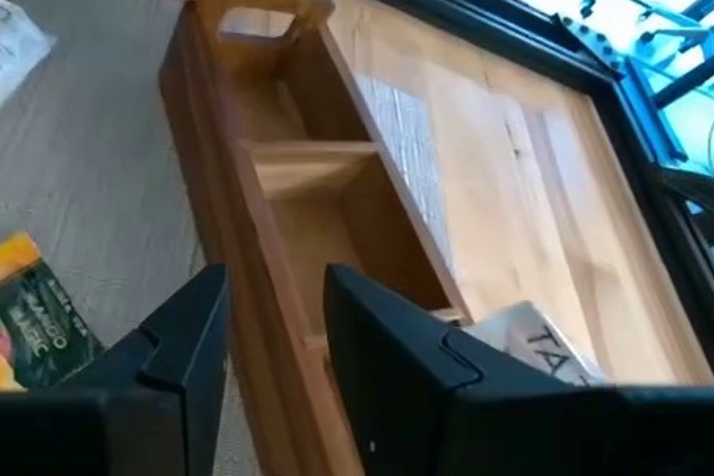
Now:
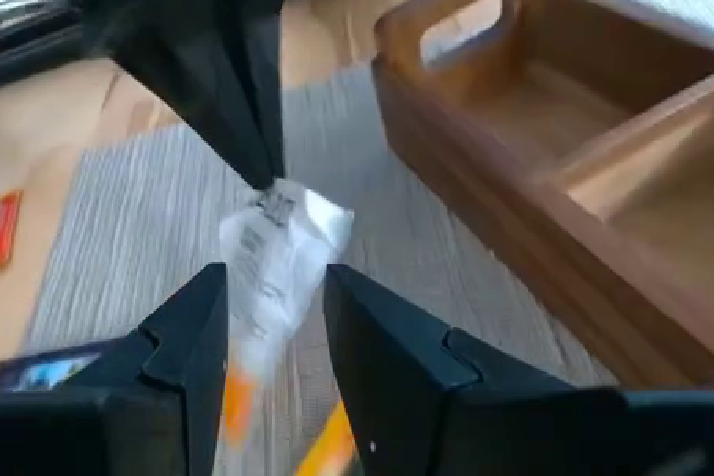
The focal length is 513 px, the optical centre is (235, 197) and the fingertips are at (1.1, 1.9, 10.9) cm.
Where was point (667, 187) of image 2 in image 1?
[305, 197]
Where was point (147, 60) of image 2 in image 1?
out of view
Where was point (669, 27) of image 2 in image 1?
[360, 109]
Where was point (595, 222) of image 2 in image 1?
[260, 190]
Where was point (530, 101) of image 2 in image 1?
[267, 102]
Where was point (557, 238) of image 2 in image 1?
[232, 188]
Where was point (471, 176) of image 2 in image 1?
[206, 124]
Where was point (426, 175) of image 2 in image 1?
[172, 108]
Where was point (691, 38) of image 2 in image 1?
[365, 121]
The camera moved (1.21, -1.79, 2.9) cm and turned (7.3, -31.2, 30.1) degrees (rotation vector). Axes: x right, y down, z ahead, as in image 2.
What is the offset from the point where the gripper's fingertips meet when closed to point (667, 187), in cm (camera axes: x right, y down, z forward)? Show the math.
In image 1: (305, 197)
Lens distortion: small
With the camera's turn undone = (305, 197) rotated by (-7.3, 31.2, -30.1) degrees = (641, 138)
Shift in y = 138 - 187 = -49 px
Pixels from centre = 138 - 197 = -59 px
Depth = (focal length * move down - pixels from centre * move ahead) / shift = (513 * (-1.79) - (-59) * 2.9) / (-49) = (-918.27 - (-171.1)) / (-49) = -747.17 / (-49) = 15.2 cm
Right of the camera: about 13.0 cm
Down from the camera: about -0.3 cm
Offset = (right, down, depth) - fingertips = (13.0, -0.3, 15.2) - (1.1, 1.9, 10.9) = (11.9, -2.2, 4.3) cm
Is that point where the fingertips would close? no
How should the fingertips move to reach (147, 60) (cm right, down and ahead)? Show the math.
In image 1: out of view, so can't triangulate
Estimated depth: about 17.7 cm
Right of the camera = (x - centre x) * depth / focal length = (147 - 235) * 17.7 / 513 = -3.0 cm
Down from the camera = (y - centre y) * depth / focal length = (60 - 197) * 17.7 / 513 = -4.7 cm
Offset = (right, down, depth) - fingertips = (-3.0, -4.7, 17.7) - (1.1, 1.9, 10.9) = (-4.1, -6.6, 6.8) cm
Is that point where the fingertips would close? no
